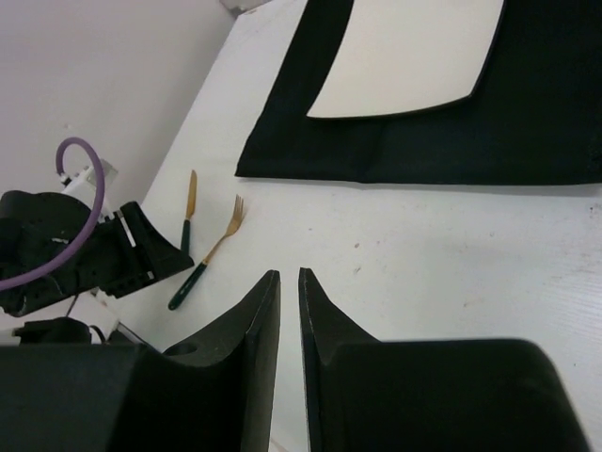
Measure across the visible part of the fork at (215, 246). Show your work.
Physical size ≈ 17.5 cm
Edges: (177, 307), (243, 203)
Size in the image = √((243 − 177)² + (307 − 203)²) = 123 px
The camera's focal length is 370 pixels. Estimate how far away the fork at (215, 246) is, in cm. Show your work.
Distance from the camera = focal length × physical size / size in the image = 370 × 17.5 / 123 = 52.6 cm
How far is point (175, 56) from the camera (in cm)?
83.1
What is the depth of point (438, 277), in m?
0.32
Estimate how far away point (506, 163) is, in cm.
30.9
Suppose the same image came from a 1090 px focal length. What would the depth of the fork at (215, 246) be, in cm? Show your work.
Distance from the camera = focal length × physical size / size in the image = 1090 × 17.5 / 123 = 155.1 cm
